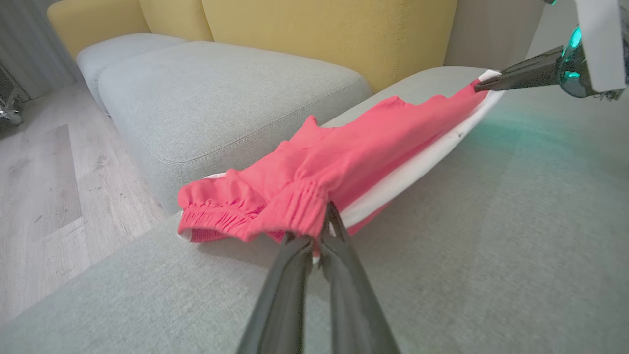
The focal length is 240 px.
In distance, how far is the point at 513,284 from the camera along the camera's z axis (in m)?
0.16

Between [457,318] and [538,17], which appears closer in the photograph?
[457,318]

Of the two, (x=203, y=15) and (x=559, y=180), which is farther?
(x=203, y=15)

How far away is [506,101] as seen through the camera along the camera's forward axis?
351mm

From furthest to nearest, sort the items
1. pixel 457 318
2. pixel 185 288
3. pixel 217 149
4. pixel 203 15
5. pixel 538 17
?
pixel 203 15, pixel 538 17, pixel 217 149, pixel 185 288, pixel 457 318

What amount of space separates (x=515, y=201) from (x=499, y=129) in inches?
5.20

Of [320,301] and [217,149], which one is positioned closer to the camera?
[320,301]

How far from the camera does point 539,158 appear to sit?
24.5cm

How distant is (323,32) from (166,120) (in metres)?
0.52

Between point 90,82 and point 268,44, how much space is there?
97.6 centimetres

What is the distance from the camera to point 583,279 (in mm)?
154

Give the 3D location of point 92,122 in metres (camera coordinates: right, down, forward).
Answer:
(-1.377, -0.406, 1.430)

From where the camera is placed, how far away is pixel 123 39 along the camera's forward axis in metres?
1.60

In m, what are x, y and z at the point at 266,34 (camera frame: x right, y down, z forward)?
(-0.187, -0.592, 0.913)

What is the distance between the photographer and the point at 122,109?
2.089ft

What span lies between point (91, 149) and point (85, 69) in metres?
0.46

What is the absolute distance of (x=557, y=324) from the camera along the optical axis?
13.7cm

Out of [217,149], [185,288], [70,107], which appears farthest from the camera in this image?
[70,107]

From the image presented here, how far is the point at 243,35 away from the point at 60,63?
2491 millimetres

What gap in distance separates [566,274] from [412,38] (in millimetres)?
627

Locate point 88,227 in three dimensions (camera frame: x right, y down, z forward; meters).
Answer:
(-0.762, 0.132, 0.777)

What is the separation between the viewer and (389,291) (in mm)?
161

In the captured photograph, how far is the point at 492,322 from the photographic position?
142mm
